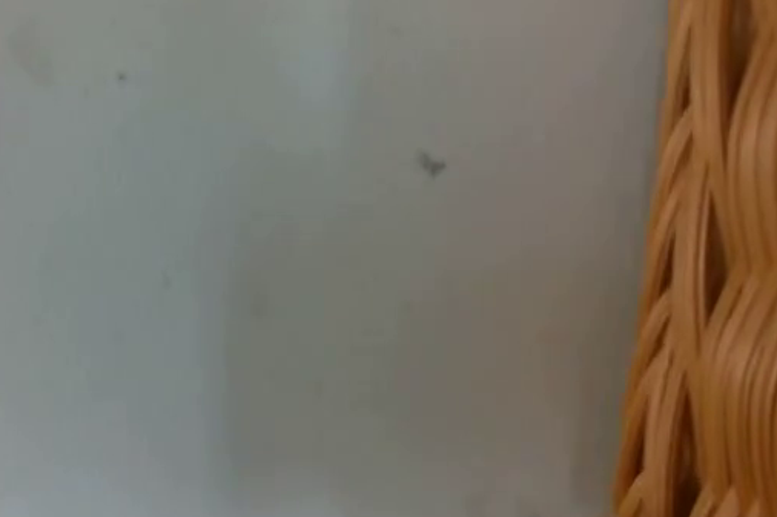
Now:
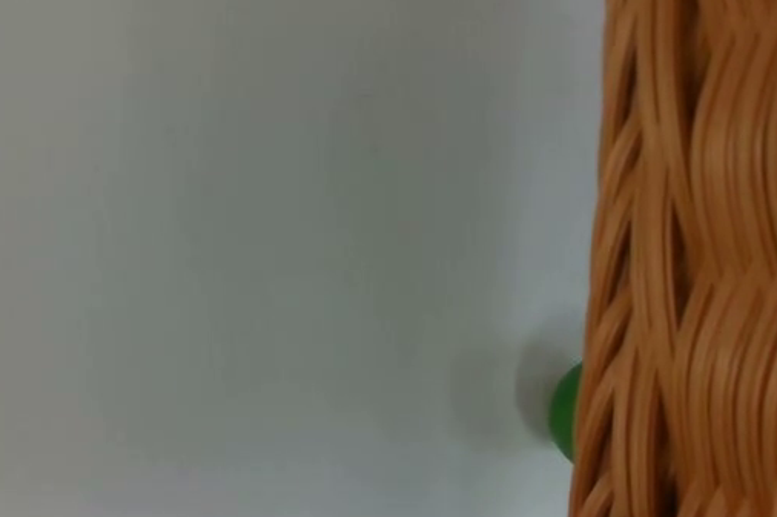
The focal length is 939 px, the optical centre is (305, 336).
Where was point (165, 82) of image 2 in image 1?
out of view
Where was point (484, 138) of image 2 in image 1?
out of view
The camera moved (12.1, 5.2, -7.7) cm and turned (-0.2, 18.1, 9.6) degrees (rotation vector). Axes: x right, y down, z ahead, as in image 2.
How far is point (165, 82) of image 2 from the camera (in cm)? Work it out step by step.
Match in image 1: out of view, so can't triangulate
Depth ≈ 26.4 cm
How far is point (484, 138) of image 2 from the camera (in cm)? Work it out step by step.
Match in image 1: out of view, so can't triangulate
Depth ≈ 32.2 cm
